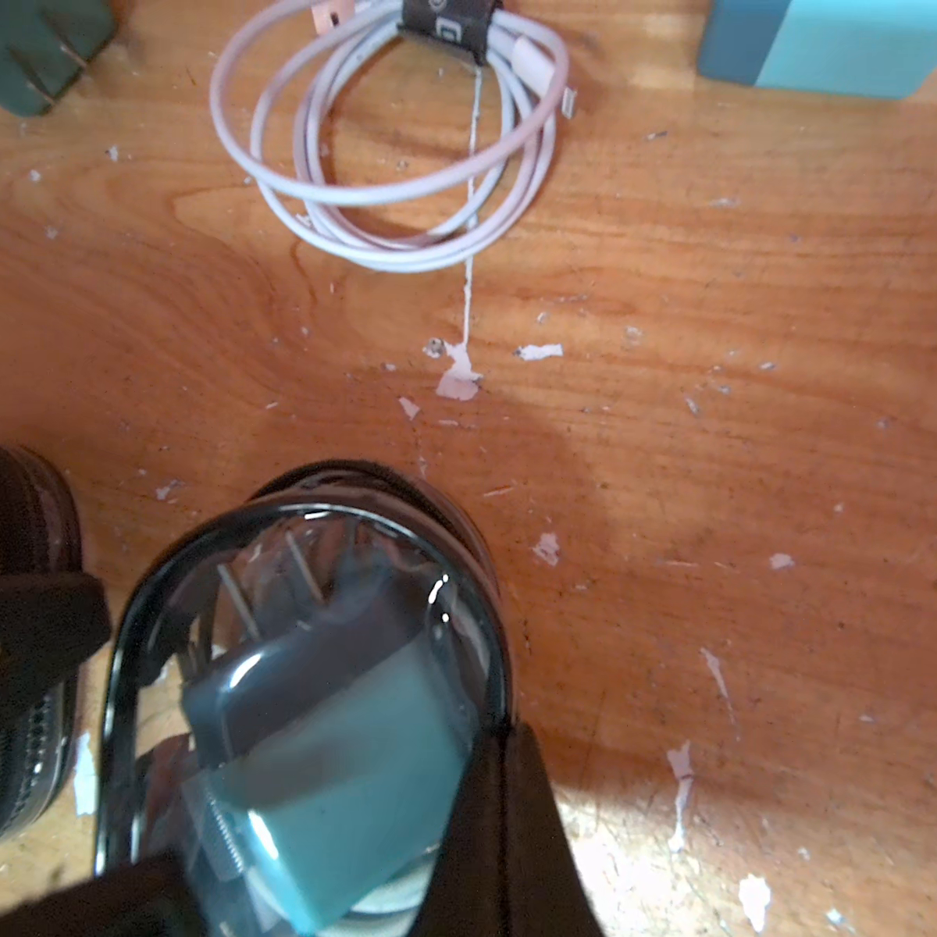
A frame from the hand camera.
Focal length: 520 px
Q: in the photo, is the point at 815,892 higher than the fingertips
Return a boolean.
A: false
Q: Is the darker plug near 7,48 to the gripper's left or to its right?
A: left
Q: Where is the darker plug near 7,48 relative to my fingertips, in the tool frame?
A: 13.6 cm left, 11.7 cm up, 10.8 cm forward
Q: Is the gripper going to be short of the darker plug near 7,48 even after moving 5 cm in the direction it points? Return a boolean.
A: true
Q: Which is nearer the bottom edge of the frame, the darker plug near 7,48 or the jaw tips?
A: the jaw tips
